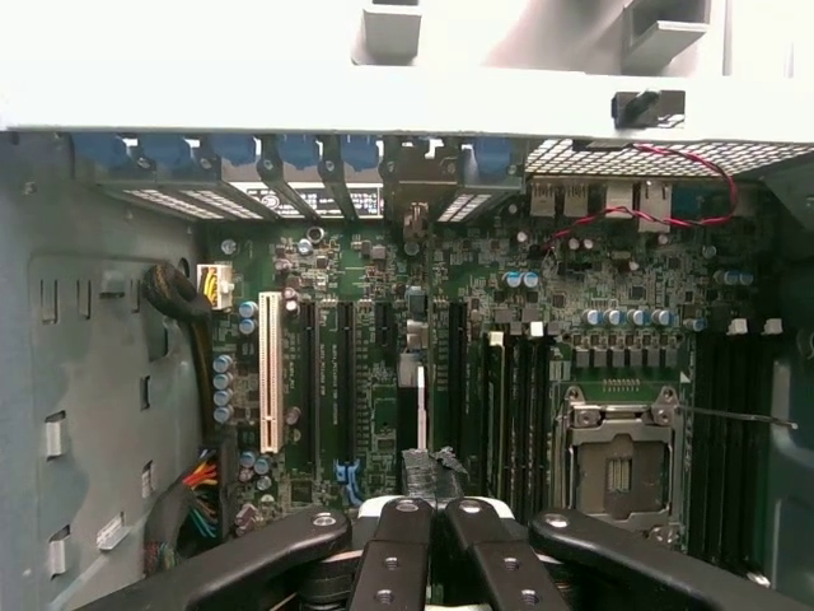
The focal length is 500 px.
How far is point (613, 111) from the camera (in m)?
0.129
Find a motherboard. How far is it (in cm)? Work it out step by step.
Position in the image: (518, 337)
Edge pixels: (215, 352), (696, 365)
Apparent span = √((696 − 215)² + (365 − 352)²) = 481 px
Actual span ≈ 27.3 cm
Distance from the camera = focal length × actual span ÷ apparent span = 500 × 27.3 ÷ 481 = 28.4 cm
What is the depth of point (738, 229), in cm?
28.4
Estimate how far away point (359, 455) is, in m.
0.283
